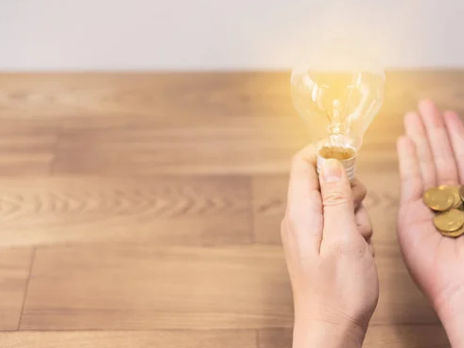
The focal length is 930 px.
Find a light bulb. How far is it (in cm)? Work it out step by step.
Pixel: (338, 99)
Edge pixels: (340, 41), (349, 179)
Size in the image = sqrt((349 - 340)**2 + (179 - 41)**2) = 138 px
Physical size ~ 9.0 cm
Depth = focal length * physical size / size in the image = 930 * 9.0 / 138 = 60.7 cm
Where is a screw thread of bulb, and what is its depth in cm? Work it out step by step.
Pixel: (346, 165)
Edge pixels: (317, 162), (355, 168)
Size in the image = sqrt((355 - 317)**2 + (168 - 162)**2) = 38 px
Physical size ~ 2.4 cm
Depth = focal length * physical size / size in the image = 930 * 2.4 / 38 = 58.7 cm
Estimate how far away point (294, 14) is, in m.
0.814
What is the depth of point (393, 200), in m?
0.735
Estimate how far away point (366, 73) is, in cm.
60.7
